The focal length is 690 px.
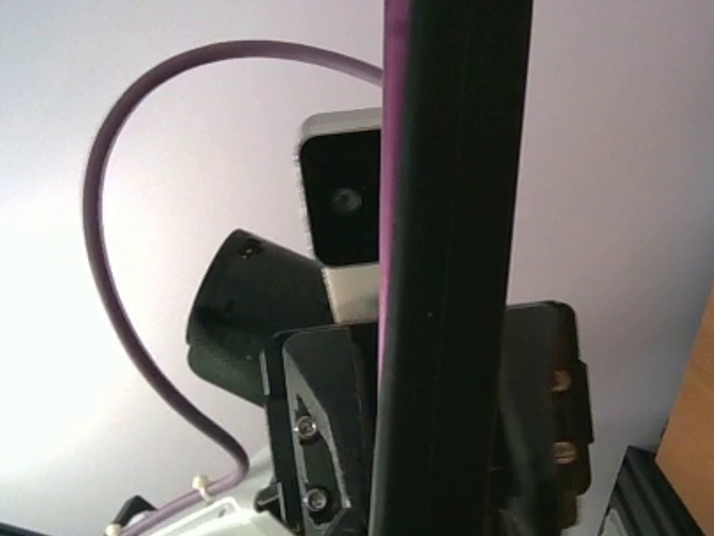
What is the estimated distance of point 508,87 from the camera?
68 mm

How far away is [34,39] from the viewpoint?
0.72m

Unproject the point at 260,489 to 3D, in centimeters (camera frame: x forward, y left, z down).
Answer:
(37.2, 5.2, 11.9)

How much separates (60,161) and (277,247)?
0.52 metres

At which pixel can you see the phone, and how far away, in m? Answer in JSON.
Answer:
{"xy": [452, 233], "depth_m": 0.070}

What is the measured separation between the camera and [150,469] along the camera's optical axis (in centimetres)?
78.0

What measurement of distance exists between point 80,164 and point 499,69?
2.400 ft

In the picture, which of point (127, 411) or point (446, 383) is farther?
point (127, 411)

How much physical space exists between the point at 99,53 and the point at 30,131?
108 millimetres

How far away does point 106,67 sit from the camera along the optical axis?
2.340 feet

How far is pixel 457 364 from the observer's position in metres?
0.07

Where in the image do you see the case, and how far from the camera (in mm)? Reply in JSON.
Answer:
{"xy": [397, 92], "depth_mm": 70}

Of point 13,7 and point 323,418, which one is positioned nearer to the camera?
point 323,418

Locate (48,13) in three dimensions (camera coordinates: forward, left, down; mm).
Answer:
(712, 301, -249)

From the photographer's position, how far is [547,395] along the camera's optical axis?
0.15m

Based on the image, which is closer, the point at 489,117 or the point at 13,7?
the point at 489,117

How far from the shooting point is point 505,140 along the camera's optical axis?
69 millimetres

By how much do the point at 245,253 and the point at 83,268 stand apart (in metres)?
0.52

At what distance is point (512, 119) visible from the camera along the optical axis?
69 millimetres
